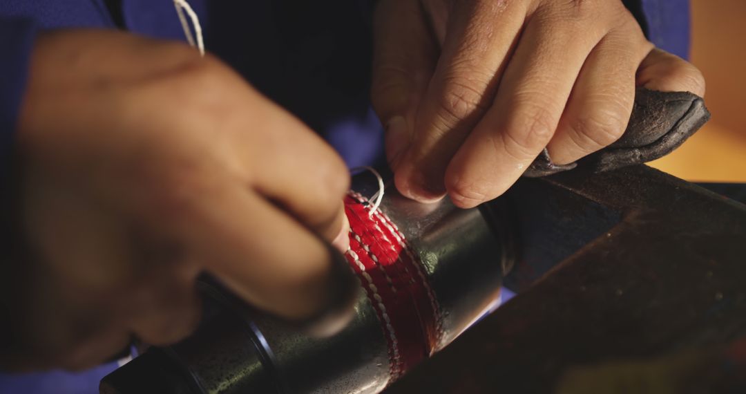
### If I'm looking through this camera, how far away is the surface at (144, 173)? Measure in cm.
18.8cm

### Say the depth of the red leather strip located at (392, 285). Measure in cm.
30.7cm

### depth from camera for the worn leather pad located at (641, 133)
Measure in cm.
31.4cm

### Which sits in front relative to the camera, the surface at (111, 231) or the surface at (422, 236)?
The surface at (111, 231)

